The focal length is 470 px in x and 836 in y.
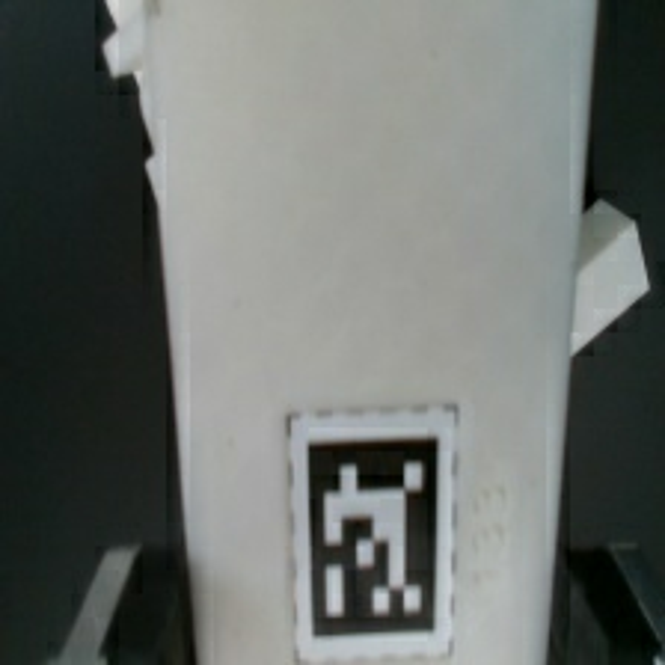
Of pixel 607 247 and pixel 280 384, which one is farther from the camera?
pixel 607 247

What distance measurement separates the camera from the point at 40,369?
0.801 ft

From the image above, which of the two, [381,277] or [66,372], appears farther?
[66,372]

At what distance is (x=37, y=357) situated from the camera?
243 mm

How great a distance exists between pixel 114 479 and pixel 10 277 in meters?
0.077

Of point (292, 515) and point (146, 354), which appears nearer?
point (292, 515)

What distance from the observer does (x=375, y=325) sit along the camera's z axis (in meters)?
0.065

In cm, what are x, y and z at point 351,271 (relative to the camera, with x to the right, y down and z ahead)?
(0.2, -0.4, 6.4)

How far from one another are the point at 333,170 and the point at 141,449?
0.225 metres

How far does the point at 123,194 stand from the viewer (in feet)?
0.749

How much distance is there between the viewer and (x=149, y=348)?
243mm

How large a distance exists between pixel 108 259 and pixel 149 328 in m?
0.027

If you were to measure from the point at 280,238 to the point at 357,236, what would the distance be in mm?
10

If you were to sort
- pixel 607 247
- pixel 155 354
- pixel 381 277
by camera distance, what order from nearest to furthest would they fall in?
1. pixel 381 277
2. pixel 607 247
3. pixel 155 354

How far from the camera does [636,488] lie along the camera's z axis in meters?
0.263

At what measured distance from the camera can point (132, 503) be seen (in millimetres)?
260

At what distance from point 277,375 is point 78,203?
204 millimetres

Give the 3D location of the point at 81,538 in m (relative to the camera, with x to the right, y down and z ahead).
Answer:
(-0.143, 0.067, 0.264)

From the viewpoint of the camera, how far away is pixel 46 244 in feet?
0.763

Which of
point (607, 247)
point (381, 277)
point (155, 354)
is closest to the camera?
point (381, 277)

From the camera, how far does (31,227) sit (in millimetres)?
231

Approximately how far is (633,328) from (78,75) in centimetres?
28.4

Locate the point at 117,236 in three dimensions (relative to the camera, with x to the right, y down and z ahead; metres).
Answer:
(-0.109, -0.025, 0.232)
